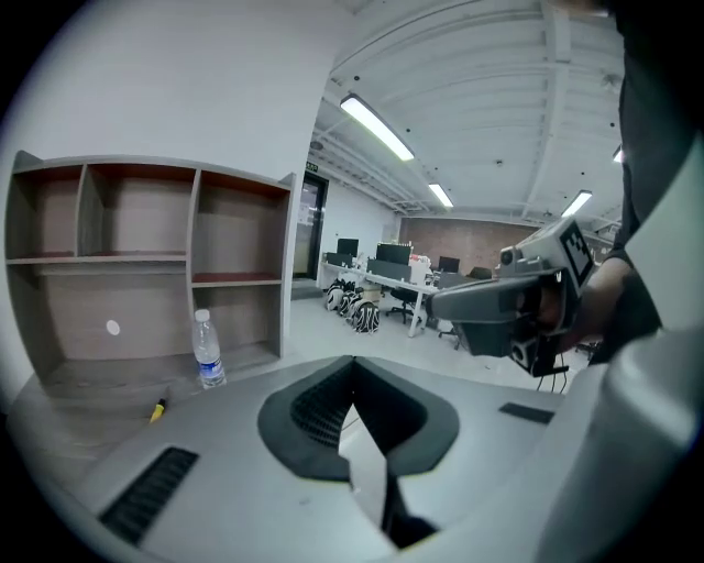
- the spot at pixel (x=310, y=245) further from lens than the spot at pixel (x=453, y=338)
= yes
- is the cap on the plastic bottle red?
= No, the cap is white.
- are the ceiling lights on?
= Yes, the ceiling lights are on.
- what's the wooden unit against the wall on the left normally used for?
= It's a shelf unit for storing or displaying things like books.
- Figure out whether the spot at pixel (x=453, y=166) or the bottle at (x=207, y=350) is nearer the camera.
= bottle at (x=207, y=350)
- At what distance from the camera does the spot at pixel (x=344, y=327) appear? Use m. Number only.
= 2.36
